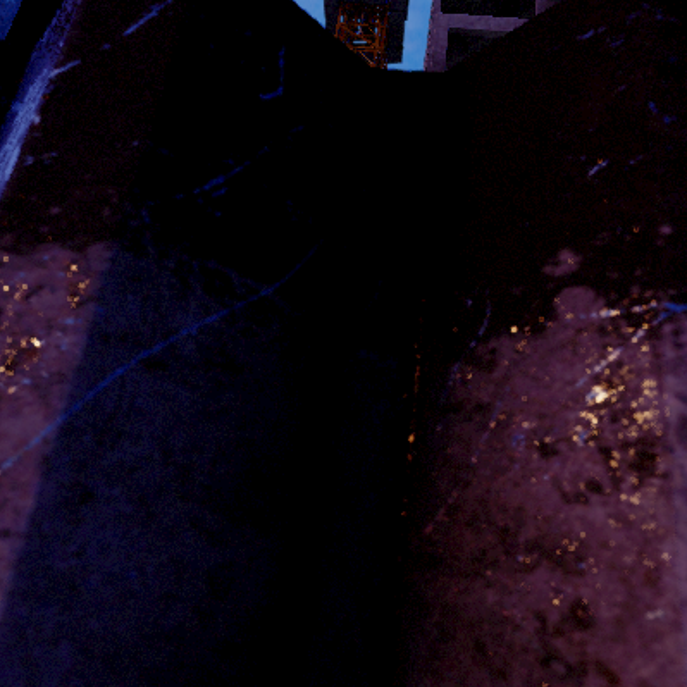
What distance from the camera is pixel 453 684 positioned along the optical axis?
1.28ft

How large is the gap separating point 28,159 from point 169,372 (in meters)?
0.21

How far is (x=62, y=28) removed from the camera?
546mm

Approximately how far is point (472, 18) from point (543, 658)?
86.2ft

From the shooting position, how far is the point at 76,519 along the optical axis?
36 centimetres

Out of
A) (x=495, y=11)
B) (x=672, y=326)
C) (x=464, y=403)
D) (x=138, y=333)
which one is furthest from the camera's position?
(x=495, y=11)

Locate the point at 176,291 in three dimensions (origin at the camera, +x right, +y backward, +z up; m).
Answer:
(-0.13, -0.45, 0.04)

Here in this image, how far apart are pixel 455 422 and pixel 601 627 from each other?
18 cm

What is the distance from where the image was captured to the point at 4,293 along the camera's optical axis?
0.41 meters

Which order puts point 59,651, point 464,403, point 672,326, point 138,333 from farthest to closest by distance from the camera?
point 464,403 > point 138,333 > point 672,326 > point 59,651

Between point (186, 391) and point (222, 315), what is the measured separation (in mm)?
74

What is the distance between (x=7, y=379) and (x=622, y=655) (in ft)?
1.43

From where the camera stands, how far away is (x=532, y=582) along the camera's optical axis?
14.9 inches

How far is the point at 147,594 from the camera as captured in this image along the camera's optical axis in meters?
0.38

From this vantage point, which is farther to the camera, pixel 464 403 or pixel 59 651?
pixel 464 403

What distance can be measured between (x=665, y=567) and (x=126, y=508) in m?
0.35

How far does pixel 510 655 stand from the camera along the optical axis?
37 centimetres

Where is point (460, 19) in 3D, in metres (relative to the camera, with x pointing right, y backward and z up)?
(4.69, -22.52, 12.89)

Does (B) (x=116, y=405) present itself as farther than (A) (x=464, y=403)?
No

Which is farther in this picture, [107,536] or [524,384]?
[524,384]

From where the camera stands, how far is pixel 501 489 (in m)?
0.42

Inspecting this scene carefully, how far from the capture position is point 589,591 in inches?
13.8

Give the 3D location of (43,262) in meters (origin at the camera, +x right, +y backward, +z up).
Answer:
(-0.22, -0.42, 0.06)
